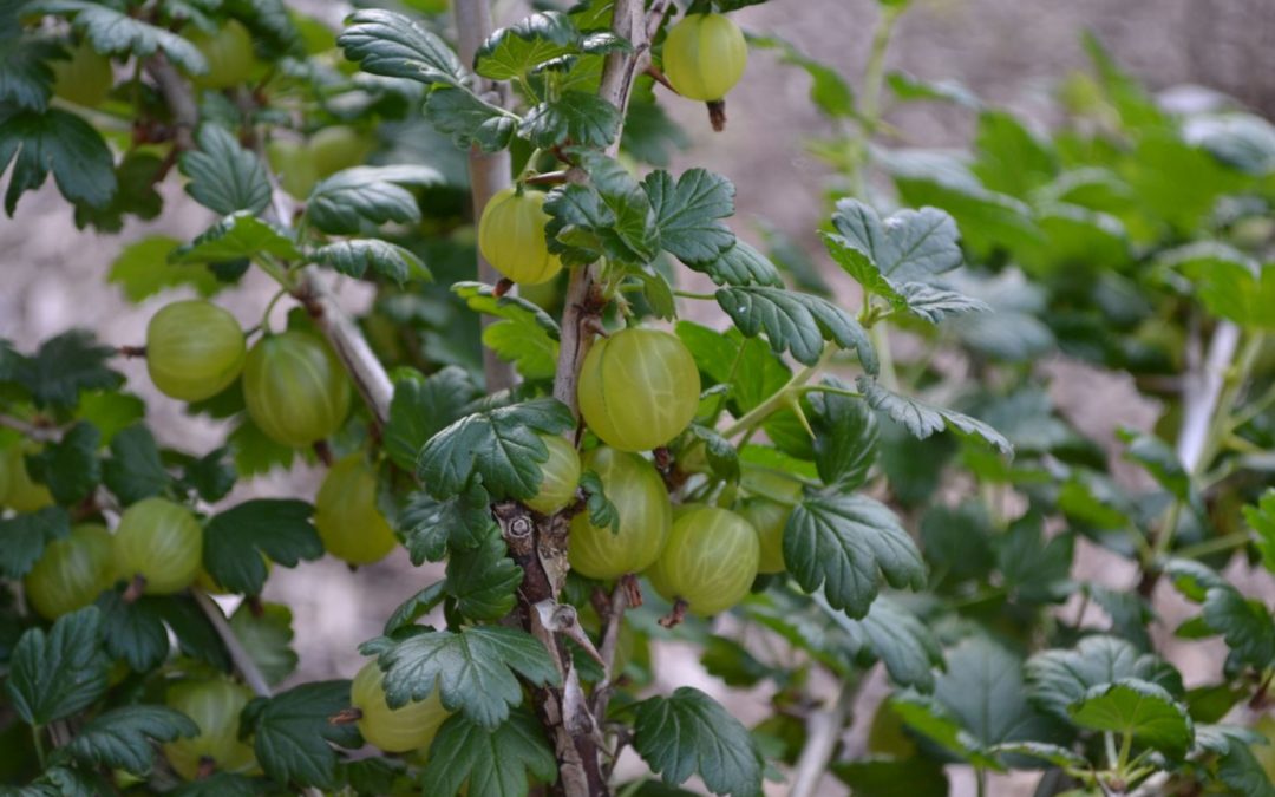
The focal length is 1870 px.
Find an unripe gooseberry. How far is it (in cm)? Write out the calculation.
Location: (633, 514)
Endpoints: (606, 577), (639, 457)
Size in pixels = √((639 - 606)² + (577 - 457)²) = 124 px
Real size ≈ 2.0 cm
Depth = focal length × real size / size in pixels = 1870 × 2.0 / 124 = 30.2 cm
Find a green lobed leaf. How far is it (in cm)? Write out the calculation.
Location: (464, 668)
Endpoints: (360, 648), (556, 673)
Size in pixels = √((556 - 360)² + (673 - 648)²) = 198 px
Real size ≈ 2.9 cm
Depth = focal length × real size / size in pixels = 1870 × 2.9 / 198 = 27.4 cm
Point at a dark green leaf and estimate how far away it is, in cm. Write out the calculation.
Location: (796, 321)
Endpoints: (717, 295), (875, 351)
Size in pixels = √((875 - 717)² + (351 - 295)²) = 168 px
Real size ≈ 2.5 cm
Depth = focal length × real size / size in pixels = 1870 × 2.5 / 168 = 27.8 cm
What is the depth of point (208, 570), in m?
0.338
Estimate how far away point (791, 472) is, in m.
0.328
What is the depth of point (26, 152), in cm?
34.1
